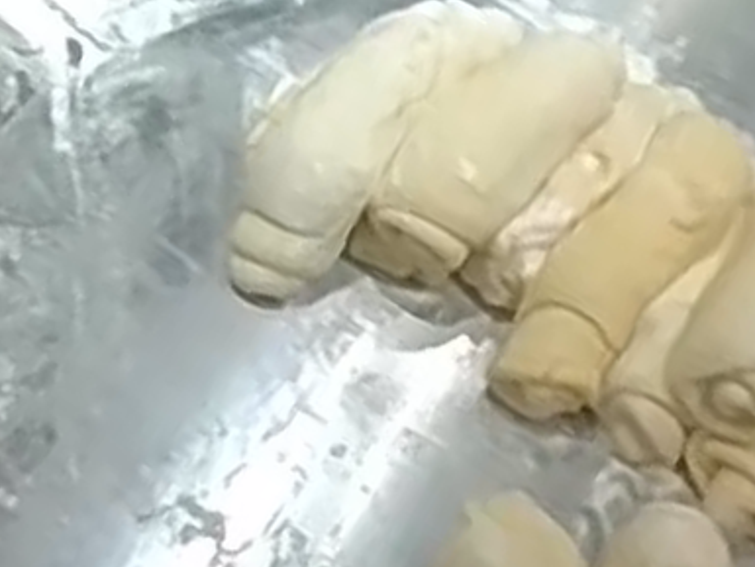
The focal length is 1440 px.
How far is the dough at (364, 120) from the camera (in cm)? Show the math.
Endpoints: (464, 1), (232, 288)
True size ≈ 17.0 cm
Size in the image = sqrt((464 - 232)^2 + (288 - 1)^2) = 369 px
Depth = focal length * true size / size in the image = 1440 * 17.0 / 369 = 66.3 cm
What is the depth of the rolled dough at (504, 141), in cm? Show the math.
Endpoints: (590, 31), (374, 268)
True size ≈ 14.7 cm
Size in the image = sqrt((590 - 374)^2 + (268 - 31)^2) = 321 px
Depth = focal length * true size / size in the image = 1440 * 14.7 / 321 = 65.9 cm
